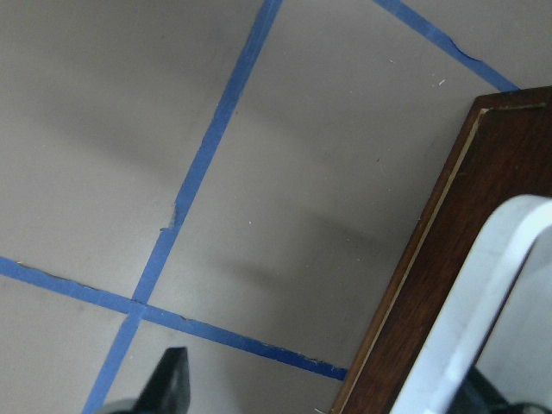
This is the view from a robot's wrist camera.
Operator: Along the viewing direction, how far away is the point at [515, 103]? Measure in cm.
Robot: 25.1 cm
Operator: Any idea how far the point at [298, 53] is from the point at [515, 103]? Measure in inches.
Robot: 5.5 in
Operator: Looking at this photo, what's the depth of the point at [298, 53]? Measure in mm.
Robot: 248 mm
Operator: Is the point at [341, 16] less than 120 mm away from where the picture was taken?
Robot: no
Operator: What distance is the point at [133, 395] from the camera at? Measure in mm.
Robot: 258 mm
